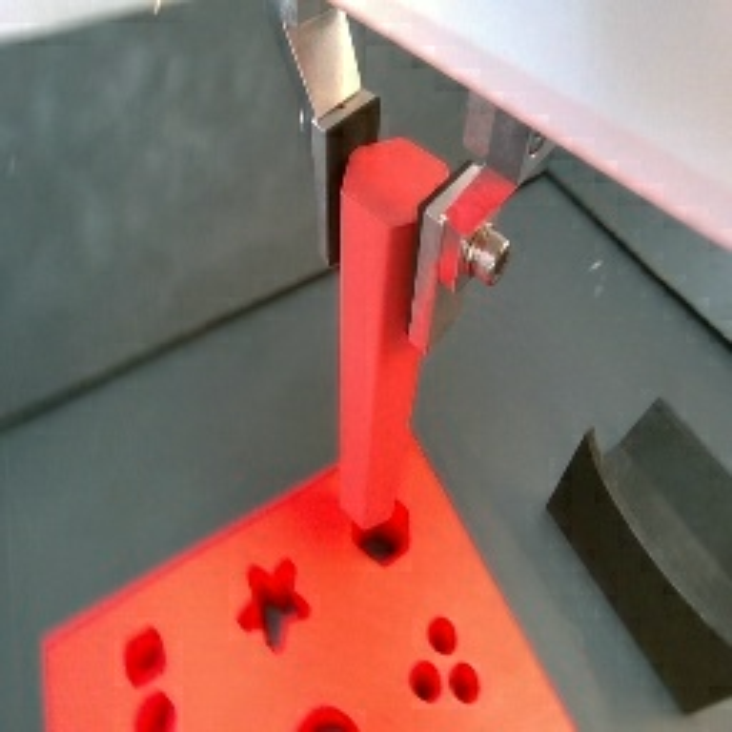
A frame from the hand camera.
**Question:** Pixel (x=513, y=447) is how far from pixel (x=210, y=335)? In metres, please.
**Answer:** ~0.275 m

**Question:** Guess how far pixel (x=210, y=335) is from the lens. In metres, please.
**Answer:** ~0.413 m

**Question:** Need the closer of pixel (x=338, y=676) and pixel (x=315, y=344) to the camera.
**Answer:** pixel (x=338, y=676)

**Question:** Pixel (x=513, y=447) — depth? In metres, please.
**Answer:** ~0.357 m

